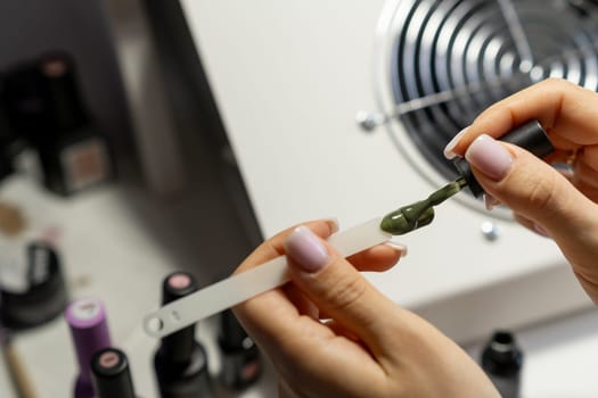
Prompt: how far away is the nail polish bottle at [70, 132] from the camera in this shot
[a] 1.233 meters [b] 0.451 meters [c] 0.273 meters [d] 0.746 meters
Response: d

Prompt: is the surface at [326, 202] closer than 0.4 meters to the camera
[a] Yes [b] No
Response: b

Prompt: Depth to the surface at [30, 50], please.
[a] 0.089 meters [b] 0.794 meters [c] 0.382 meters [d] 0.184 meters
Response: b

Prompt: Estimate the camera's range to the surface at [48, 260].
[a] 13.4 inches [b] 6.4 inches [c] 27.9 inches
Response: c

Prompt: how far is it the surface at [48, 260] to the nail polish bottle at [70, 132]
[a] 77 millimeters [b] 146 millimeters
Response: a

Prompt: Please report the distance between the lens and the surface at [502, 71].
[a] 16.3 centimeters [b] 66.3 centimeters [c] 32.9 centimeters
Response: b

